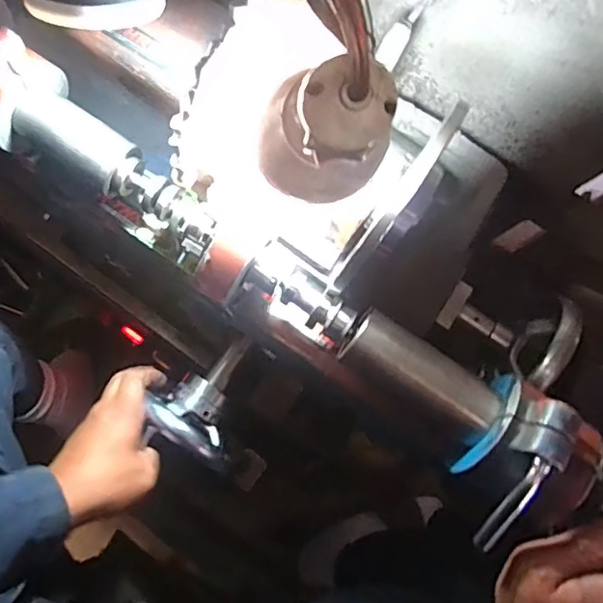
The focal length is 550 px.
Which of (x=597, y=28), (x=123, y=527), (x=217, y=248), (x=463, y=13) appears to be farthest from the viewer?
(x=123, y=527)

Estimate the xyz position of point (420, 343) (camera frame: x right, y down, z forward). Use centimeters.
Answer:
(8.4, 2.9, 42.3)

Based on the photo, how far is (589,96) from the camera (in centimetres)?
60.3

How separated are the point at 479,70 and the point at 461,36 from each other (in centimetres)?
5.0

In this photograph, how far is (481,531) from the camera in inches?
15.53

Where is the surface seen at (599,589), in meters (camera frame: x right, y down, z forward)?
(0.171, 0.166, 0.367)

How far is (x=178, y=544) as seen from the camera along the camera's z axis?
0.899m

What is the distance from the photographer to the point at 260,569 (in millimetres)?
866

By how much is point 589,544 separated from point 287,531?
0.575 metres

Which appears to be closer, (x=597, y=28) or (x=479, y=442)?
(x=479, y=442)

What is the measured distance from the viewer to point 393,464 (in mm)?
886

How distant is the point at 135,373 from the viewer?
51.4cm

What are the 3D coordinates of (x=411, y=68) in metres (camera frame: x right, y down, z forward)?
(0.135, -0.294, 0.690)

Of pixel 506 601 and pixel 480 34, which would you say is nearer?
pixel 506 601

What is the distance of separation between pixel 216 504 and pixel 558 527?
617 millimetres

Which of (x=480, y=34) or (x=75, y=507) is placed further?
(x=480, y=34)

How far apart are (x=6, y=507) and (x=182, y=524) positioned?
55.0cm

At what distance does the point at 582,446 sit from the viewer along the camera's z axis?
15.31 inches

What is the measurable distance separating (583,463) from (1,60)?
494mm

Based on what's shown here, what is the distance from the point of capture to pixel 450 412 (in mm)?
404

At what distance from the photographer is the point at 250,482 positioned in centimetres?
90.5

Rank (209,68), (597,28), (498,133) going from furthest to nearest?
(498,133)
(597,28)
(209,68)

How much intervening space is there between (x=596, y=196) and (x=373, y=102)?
0.699 meters
